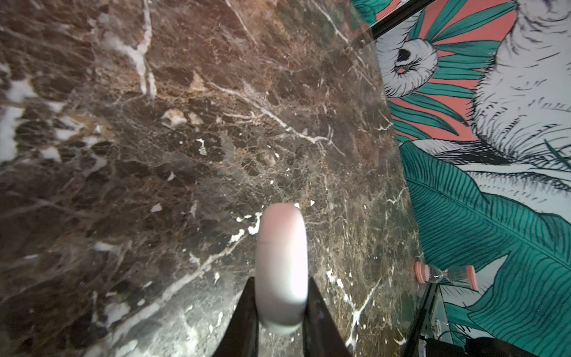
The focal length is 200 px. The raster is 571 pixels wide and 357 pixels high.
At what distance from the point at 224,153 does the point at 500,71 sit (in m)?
0.71

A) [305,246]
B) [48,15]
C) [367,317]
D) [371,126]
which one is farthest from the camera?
[371,126]

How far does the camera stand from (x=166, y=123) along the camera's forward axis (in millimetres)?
137

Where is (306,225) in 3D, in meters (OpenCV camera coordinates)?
(0.030, 0.054, 0.221)

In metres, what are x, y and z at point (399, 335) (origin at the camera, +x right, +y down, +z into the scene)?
(0.201, 0.256, 0.336)

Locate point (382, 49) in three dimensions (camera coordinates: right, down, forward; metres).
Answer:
(0.351, -0.391, 0.683)

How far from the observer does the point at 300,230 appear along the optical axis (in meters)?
0.08

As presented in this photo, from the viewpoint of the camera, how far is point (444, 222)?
0.58 m

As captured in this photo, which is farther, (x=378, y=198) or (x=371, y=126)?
(x=371, y=126)

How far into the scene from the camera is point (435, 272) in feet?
1.47

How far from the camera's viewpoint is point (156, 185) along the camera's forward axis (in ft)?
0.41

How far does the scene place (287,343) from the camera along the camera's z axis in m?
0.17

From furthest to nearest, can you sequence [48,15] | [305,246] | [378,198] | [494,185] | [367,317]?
[494,185] → [378,198] → [367,317] → [48,15] → [305,246]

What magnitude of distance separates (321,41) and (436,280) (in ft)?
1.73

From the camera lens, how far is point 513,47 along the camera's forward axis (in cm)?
48.3

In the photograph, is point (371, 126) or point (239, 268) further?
point (371, 126)

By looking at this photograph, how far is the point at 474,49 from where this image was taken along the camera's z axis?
1.734ft

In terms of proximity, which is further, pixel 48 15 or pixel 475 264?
pixel 475 264

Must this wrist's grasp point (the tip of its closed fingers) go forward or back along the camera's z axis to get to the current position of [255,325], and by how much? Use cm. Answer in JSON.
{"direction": "back", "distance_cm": 1.9}

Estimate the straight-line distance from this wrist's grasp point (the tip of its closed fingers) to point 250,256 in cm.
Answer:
7.4

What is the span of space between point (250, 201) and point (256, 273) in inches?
4.02

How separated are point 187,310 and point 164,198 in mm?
66

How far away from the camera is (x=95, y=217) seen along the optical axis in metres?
0.10

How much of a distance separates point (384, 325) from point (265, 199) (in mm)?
288

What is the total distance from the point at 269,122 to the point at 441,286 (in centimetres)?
71.9

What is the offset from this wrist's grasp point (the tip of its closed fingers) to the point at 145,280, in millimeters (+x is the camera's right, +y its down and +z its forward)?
(-75, 6, 19)

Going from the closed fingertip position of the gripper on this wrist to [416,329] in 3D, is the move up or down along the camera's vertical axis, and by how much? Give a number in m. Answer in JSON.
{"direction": "down", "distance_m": 0.230}
